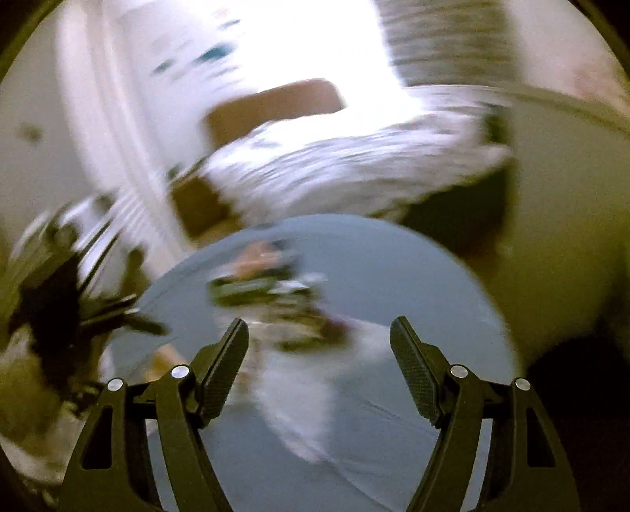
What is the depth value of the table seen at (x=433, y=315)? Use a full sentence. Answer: In this image, the depth of the table seen at (x=433, y=315) is roughly 212 mm.
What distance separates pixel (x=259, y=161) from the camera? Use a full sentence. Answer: The camera sees pixel (x=259, y=161) at a depth of 1522 mm.
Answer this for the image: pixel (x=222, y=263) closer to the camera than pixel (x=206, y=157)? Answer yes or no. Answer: yes
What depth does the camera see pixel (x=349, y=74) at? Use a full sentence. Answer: Pixel (x=349, y=74) sits 2075 mm from the camera.
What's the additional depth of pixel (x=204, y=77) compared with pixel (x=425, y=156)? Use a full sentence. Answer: The range offset of pixel (x=204, y=77) beyond pixel (x=425, y=156) is 1003 mm.
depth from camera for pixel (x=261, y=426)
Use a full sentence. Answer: The photo places pixel (x=261, y=426) at a depth of 174 mm.
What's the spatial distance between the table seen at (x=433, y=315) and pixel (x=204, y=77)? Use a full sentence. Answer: The estimated distance from pixel (x=204, y=77) to the table seen at (x=433, y=315) is 2751 mm.
